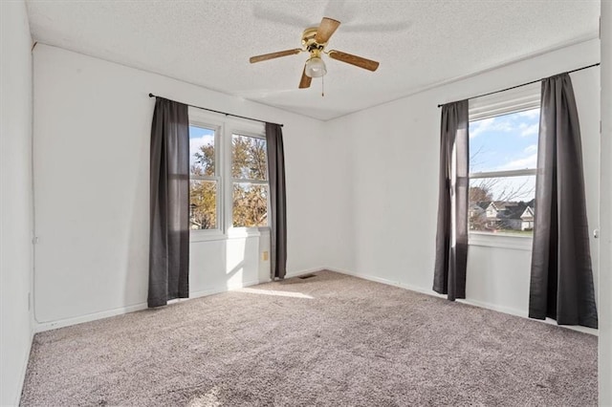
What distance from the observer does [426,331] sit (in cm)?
264

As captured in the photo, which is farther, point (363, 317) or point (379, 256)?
point (379, 256)

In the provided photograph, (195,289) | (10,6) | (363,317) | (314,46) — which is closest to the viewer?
(10,6)

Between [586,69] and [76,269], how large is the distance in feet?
16.1

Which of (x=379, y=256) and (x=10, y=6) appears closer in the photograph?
(x=10, y=6)

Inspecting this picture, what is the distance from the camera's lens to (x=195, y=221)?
3658mm

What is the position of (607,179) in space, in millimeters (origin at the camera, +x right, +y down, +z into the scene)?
(693, -56, 689)

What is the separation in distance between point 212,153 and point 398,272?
292 cm

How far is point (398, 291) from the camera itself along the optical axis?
12.4 ft

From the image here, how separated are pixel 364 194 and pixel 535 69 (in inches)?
94.0

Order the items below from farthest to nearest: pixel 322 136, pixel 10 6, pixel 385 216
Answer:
1. pixel 322 136
2. pixel 385 216
3. pixel 10 6

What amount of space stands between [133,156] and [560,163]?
406 centimetres

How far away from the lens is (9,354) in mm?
1510

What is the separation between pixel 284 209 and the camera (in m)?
4.34

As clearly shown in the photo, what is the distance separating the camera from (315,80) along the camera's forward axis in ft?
11.4

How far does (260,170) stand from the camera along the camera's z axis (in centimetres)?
434

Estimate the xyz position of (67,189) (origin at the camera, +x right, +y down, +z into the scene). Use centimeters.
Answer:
(-218, -13, 274)

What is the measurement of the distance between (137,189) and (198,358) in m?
1.88

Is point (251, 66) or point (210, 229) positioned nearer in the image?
point (251, 66)

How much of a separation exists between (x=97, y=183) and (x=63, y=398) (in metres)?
1.86

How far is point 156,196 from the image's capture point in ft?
10.3

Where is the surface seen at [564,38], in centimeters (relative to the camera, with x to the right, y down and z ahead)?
(223, -142, 258)

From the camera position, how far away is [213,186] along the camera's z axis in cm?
384
